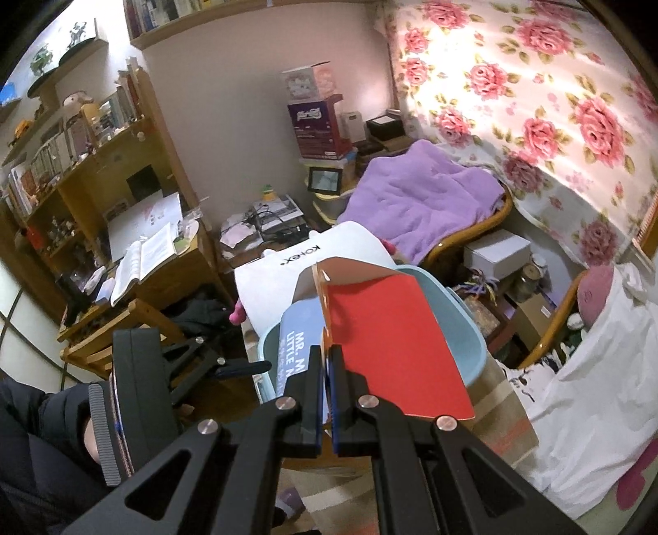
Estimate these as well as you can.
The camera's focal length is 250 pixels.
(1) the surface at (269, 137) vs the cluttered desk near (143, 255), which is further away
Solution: the surface at (269, 137)
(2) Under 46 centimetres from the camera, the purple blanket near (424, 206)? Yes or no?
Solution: no
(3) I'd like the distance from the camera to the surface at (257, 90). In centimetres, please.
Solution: approximately 93.2 centimetres
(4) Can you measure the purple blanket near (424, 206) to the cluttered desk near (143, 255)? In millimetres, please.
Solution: approximately 1122 millimetres
